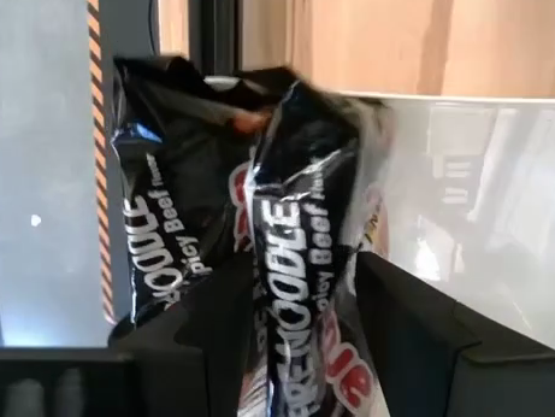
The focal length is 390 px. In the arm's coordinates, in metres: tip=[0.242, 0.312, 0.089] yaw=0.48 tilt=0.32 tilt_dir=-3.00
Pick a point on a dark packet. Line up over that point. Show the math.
Dark packet: at (301, 260)
Where the gripper would land: (310, 271)
Gap right in the picture ≈ 0.003 m
Gap up in the picture ≈ 0.013 m
Picture right, in the arm's axes = (cos(yaw), sin(yaw)) = (cos(0.48), sin(0.48)) = (0.887, 0.462)
Picture up, in the arm's axes = (-sin(yaw), cos(yaw)) = (-0.462, 0.887)
Move = gap right · picture right + gap up · picture up = 0.003 · (0.887, 0.462) + 0.013 · (-0.462, 0.887) = (-0.003, 0.013) m
Target = tip + move = (0.242, 0.312) + (-0.003, 0.013) = (0.239, 0.325) m
Length of the move = √((-0.003)² + 0.013²) = 0.013 m
Lined up before the move (within 0.02 m)? 0.013 < 0.02, so yes
